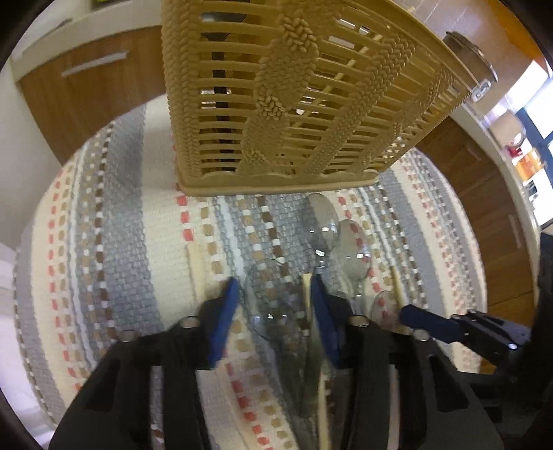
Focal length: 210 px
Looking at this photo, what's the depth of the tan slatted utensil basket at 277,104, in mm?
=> Around 84 millimeters.
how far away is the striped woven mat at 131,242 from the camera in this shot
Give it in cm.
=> Around 12 centimeters.
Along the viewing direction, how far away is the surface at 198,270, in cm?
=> Around 13 centimeters.
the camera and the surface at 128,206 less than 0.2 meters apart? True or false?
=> True.
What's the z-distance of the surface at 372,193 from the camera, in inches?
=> Around 8 inches.
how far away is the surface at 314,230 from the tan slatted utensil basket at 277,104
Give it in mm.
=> Around 98 millimeters.
